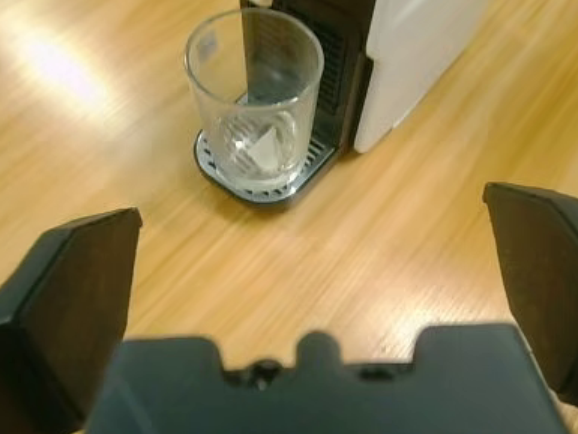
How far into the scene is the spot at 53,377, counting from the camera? About 81 mm.
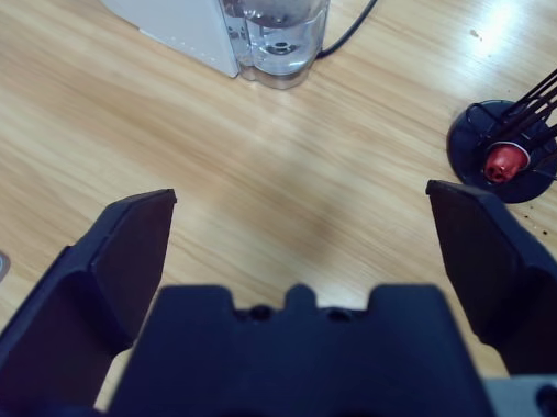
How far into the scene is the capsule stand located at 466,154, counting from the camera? About 318 mm.
